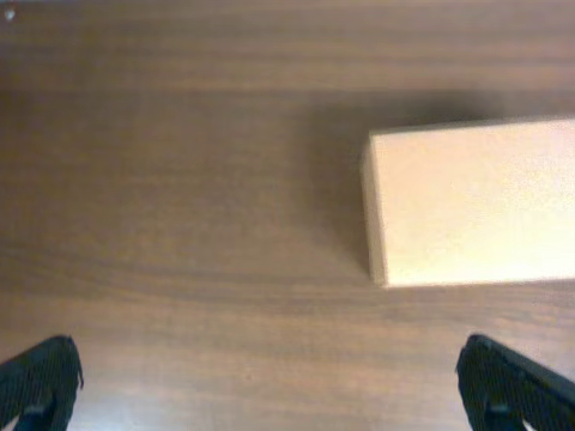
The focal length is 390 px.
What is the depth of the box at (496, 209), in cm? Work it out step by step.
Physical size ~ 14.0 cm
Opposite edges: (491, 123), (502, 282)
Apparent size = sqrt((502 - 491)**2 + (282 - 123)**2) = 159 px
Distance = focal length * physical size / apparent size = 390 * 14.0 / 159 = 34.3 cm
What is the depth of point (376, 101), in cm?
47.2
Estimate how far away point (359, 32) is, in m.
0.493
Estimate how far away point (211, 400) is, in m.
0.428
